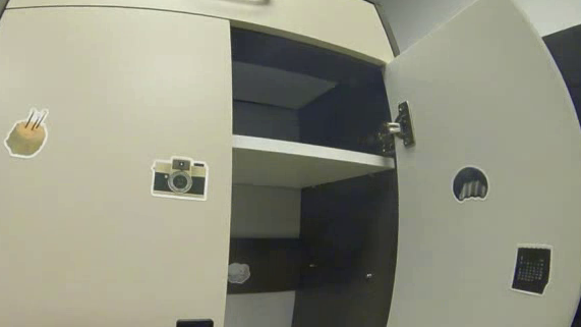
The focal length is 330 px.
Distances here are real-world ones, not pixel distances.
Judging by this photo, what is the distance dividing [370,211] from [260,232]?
224mm

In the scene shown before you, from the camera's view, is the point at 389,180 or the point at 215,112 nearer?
the point at 215,112

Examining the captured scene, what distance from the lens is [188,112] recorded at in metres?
0.286

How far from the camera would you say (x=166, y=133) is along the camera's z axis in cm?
27.1

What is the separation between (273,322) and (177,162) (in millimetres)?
477

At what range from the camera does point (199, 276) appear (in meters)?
0.256

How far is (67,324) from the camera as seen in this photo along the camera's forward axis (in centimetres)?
18.9

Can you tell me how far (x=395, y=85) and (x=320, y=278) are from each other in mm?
377

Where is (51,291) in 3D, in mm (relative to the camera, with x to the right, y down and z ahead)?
(-185, 118, 189)

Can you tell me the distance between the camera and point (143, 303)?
0.227 m

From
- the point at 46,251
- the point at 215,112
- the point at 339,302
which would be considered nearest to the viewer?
the point at 46,251

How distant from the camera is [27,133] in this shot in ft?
0.682

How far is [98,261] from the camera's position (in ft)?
0.708

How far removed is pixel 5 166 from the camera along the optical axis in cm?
19.2

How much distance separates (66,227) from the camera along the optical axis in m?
0.209

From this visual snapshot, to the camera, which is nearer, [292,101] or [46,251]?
[46,251]

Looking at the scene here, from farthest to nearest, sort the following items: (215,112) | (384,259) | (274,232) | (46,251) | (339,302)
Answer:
(274,232)
(339,302)
(384,259)
(215,112)
(46,251)

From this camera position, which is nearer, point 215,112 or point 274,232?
point 215,112

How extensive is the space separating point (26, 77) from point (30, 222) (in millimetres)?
156

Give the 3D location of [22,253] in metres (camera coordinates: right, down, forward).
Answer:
(-0.208, 0.080, 0.184)

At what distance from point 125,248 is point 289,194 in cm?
42.5

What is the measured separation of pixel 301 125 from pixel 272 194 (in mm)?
184

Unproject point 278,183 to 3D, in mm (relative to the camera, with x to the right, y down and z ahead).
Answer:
(-22, 41, 591)
